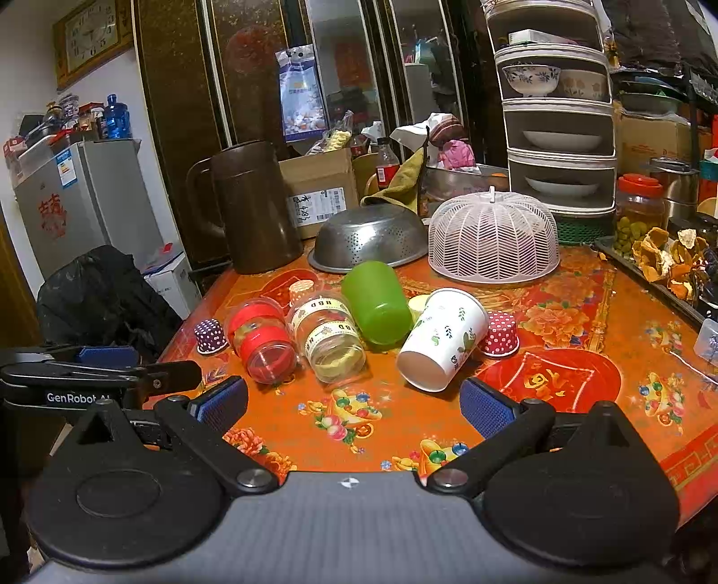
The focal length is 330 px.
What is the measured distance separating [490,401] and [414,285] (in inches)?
15.21

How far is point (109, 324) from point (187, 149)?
696mm

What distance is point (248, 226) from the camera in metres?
0.611

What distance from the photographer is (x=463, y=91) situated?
3.391 feet

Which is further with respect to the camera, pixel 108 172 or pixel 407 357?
pixel 108 172

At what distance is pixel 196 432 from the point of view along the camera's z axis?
0.232 ft

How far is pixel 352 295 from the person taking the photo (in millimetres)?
371

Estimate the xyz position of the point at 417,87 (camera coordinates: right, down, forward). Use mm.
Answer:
(235, -783, 1042)

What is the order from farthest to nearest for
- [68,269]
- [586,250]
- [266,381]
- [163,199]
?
[163,199]
[68,269]
[586,250]
[266,381]

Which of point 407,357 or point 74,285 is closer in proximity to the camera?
point 407,357

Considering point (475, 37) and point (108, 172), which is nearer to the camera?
point (475, 37)

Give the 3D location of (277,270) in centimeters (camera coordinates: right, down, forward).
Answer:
(-14.8, -5.6, 63.1)

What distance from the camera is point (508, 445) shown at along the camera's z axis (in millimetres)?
66

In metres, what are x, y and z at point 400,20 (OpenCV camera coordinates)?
(0.173, -1.026, 0.904)

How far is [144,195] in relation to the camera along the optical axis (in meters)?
1.519

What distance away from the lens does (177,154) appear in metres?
1.062

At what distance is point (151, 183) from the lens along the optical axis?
61.00 inches

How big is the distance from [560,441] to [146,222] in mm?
1896

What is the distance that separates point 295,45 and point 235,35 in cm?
23.1

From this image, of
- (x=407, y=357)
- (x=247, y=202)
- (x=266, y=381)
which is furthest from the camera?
(x=247, y=202)

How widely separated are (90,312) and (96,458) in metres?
1.183

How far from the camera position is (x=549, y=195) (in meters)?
0.542

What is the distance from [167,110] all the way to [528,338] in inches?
52.85
